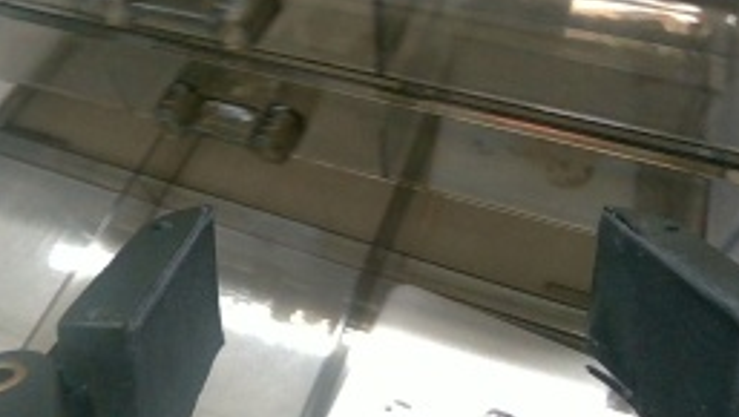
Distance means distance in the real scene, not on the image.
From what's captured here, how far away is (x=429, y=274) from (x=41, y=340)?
0.366 ft

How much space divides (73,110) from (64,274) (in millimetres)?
64

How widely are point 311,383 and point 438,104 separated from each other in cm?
8.3

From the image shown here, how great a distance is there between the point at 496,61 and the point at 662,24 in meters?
0.027

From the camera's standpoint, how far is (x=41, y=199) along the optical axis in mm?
198

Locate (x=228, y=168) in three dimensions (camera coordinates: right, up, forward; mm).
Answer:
(-46, 13, 202)

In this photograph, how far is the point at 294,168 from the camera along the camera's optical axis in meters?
0.201

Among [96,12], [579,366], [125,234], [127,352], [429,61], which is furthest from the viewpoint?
[125,234]

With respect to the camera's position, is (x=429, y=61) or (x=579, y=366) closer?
(x=429, y=61)

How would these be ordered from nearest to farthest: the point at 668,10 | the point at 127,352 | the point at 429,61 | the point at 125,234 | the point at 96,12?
the point at 127,352
the point at 668,10
the point at 429,61
the point at 96,12
the point at 125,234

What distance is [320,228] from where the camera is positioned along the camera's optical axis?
0.623 feet

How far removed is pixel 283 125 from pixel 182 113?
2.7 cm

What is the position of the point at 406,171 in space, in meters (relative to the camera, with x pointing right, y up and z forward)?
(0.008, 0.009, 0.144)

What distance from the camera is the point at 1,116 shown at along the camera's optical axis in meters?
0.216

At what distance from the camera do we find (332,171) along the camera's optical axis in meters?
0.200

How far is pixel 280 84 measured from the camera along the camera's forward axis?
0.440ft

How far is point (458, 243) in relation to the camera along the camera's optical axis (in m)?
0.185

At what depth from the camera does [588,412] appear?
159 millimetres

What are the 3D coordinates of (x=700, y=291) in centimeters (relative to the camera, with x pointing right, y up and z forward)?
(3.6, -0.9, 7.0)

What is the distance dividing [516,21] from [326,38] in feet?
0.119

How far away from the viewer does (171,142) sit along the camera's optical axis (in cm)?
20.7

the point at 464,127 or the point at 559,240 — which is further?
the point at 559,240
